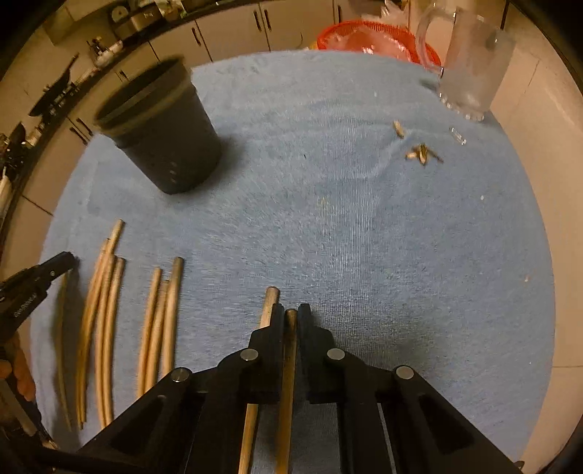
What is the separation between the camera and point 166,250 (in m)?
0.159

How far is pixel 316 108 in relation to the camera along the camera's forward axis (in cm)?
19.0

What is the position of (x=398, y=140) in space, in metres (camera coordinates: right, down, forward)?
(0.101, -0.101, 0.166)

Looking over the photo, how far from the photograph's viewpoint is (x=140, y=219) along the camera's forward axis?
173mm

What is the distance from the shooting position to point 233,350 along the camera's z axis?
0.423 feet

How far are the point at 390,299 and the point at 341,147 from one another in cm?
12.6

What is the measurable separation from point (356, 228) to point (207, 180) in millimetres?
127

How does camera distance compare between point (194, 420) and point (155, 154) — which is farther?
point (155, 154)

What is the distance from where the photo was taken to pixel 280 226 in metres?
0.152

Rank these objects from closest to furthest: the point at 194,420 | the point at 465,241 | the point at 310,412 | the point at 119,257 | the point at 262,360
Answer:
the point at 194,420 → the point at 262,360 → the point at 310,412 → the point at 465,241 → the point at 119,257

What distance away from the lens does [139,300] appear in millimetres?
148

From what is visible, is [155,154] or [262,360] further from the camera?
[155,154]

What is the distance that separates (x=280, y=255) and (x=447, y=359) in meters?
0.137

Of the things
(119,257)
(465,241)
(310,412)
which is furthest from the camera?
(119,257)

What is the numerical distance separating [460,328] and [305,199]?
0.146 meters

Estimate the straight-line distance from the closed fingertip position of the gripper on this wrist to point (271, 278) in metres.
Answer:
0.026

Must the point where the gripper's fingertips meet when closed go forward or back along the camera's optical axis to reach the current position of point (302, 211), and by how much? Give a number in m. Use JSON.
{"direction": "forward", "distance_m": 0.025}

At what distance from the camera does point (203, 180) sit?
17.5cm

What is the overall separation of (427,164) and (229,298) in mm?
192

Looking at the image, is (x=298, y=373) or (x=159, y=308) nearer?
(x=298, y=373)

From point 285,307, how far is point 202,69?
40.4 centimetres

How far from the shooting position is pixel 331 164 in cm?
16.4

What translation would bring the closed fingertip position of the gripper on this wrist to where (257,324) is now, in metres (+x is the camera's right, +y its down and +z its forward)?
(-0.020, 0.008, 0.003)

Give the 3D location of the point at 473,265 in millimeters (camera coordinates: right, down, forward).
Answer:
(139, 10, 124)

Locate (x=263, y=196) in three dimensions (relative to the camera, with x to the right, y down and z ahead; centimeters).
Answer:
(-1.8, -4.1, 16.2)

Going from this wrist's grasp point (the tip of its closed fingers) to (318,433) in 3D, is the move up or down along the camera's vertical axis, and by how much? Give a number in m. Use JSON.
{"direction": "down", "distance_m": 0.077}

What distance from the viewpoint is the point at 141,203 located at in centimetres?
18.0
